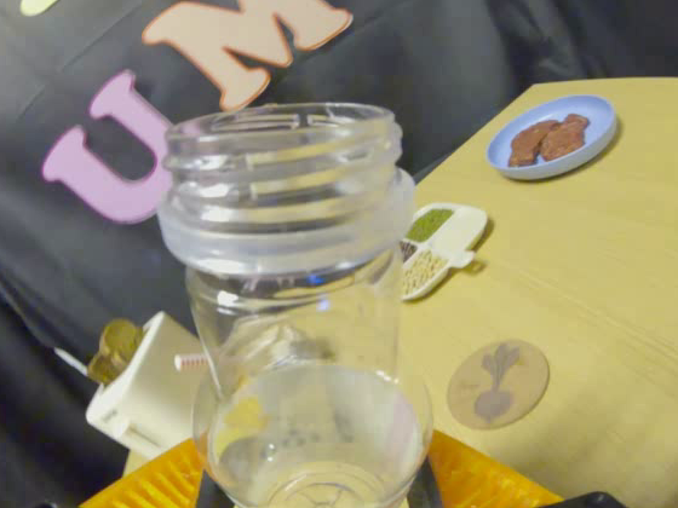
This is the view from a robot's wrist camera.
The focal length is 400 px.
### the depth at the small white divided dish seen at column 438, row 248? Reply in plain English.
Relative to the camera, the small white divided dish seen at column 438, row 248 sits at a depth of 44.2cm.

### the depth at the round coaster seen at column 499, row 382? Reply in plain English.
Relative to the camera, the round coaster seen at column 499, row 382 sits at a depth of 26.6cm.

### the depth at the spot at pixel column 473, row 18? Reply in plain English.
Relative to the camera, the spot at pixel column 473, row 18 sits at a depth of 69.1cm.

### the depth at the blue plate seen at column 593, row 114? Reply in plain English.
Relative to the camera, the blue plate seen at column 593, row 114 sits at a depth of 45.3cm.

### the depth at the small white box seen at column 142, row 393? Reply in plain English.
Relative to the camera, the small white box seen at column 142, row 393 sits at a depth of 37.3cm.

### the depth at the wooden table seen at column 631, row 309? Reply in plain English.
Relative to the camera, the wooden table seen at column 631, row 309 sits at a depth of 24.0cm.

